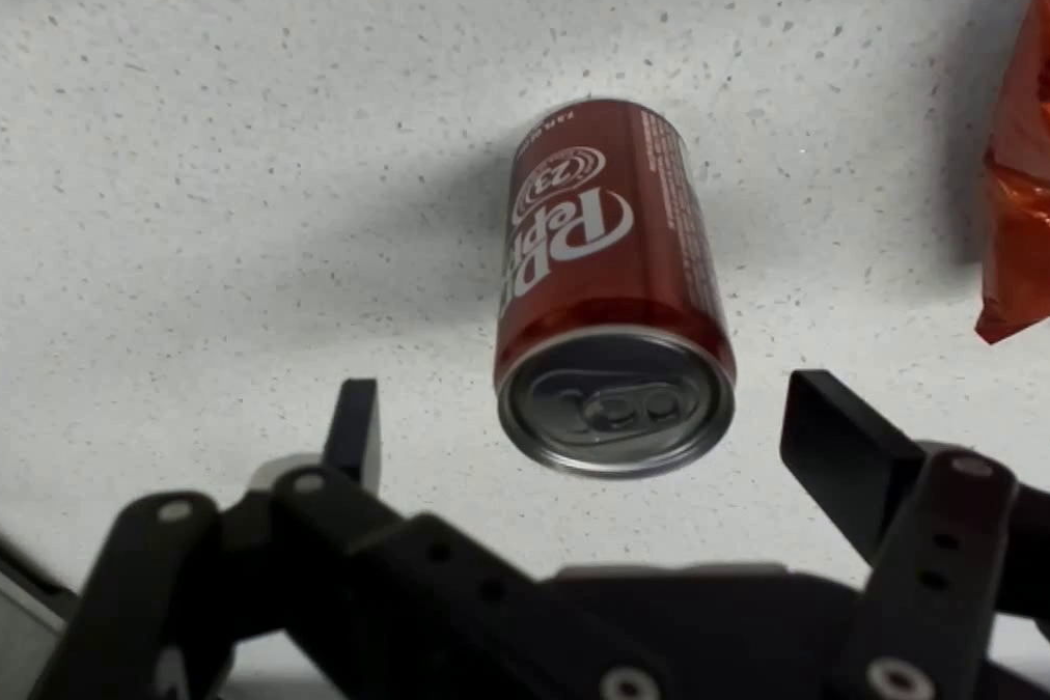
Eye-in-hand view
I need the width of the soda can @ (614, 263). Use centimeters.
My estimate is 5.1 cm.

Depth to the soda can @ (614, 263), please. Use centimeters.
17.2 cm from the camera.

